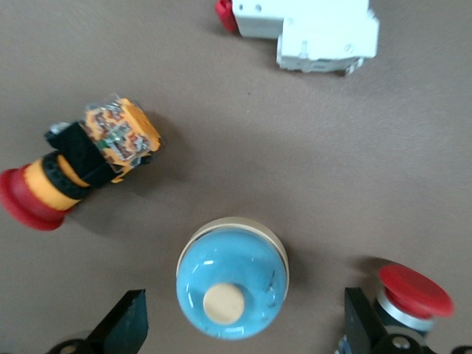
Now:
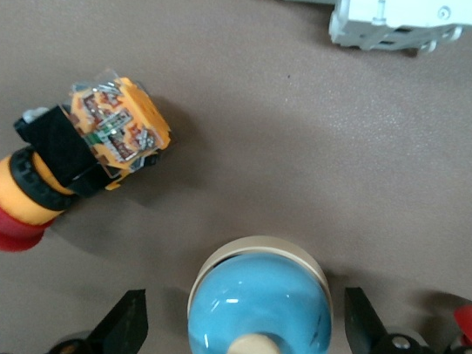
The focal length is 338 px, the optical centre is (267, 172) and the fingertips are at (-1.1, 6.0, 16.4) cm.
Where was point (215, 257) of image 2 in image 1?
[197, 233]
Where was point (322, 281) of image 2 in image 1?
[279, 248]
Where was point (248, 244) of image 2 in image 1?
[222, 222]
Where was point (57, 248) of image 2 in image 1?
[73, 231]
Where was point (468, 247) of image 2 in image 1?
[393, 221]
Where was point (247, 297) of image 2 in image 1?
[219, 259]
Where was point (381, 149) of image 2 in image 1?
[322, 147]
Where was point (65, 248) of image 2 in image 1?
[80, 230]
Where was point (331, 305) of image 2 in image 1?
[287, 267]
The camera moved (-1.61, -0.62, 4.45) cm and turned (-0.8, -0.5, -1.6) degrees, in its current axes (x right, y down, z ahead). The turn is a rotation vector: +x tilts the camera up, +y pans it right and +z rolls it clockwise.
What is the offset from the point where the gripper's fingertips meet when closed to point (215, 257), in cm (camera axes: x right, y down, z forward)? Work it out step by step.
In image 1: (197, 233)
Lens distortion: small
Corrected for the turn = (197, 233) rotated by (0.8, 0.5, 1.6) degrees = (199, 226)
Parallax in y = 226 − 257 = -31 px
Pixels from centre = 226 − 172 = 54 px
Depth = (focal length × move down − pixels from centre × move ahead) ÷ parallax = (338 × (-0.62) − 54 × 4.45) ÷ (-31) = (-209.56 − 240.3) ÷ (-31) = -449.86 ÷ (-31) = 14.5 cm
Right of the camera = (x − centre x) × depth ÷ focal length = (215 − 267) × 14.5 ÷ 338 = -2.2 cm
Down from the camera = (y − centre y) × depth ÷ focal length = (257 − 172) × 14.5 ÷ 338 = 3.6 cm
Offset = (right, down, depth) − fingertips = (-2.2, 3.6, 14.5) − (-1.1, 6.0, 16.4) = (-1.1, -2.4, -1.9) cm
Between the fingers? no
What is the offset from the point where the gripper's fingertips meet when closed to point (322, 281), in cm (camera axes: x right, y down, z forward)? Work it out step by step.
In image 1: (279, 248)
Lens distortion: small
Corrected for the turn = (279, 248) rotated by (0.8, 0.5, 1.6) degrees = (280, 243)
Parallax in x = 280 − 322 = -42 px
Pixels from centre = 280 − 267 = 13 px
Depth = (focal length × move right − pixels from centre × move ahead) ÷ parallax = (338 × (-1.61) − 13 × 4.45) ÷ (-42) = (-544.18 − 57.85) ÷ (-42) = -602.03 ÷ (-42) = 14.3 cm
Right of the camera = (x − centre x) × depth ÷ focal length = (322 − 267) × 14.3 ÷ 338 = 2.3 cm
Down from the camera = (y − centre y) × depth ÷ focal length = (281 − 172) × 14.3 ÷ 338 = 4.6 cm
Offset = (right, down, depth) − fingertips = (2.3, 4.6, 14.3) − (-1.1, 6.0, 16.4) = (3.4, -1.4, -2.1) cm
Between the fingers? maybe
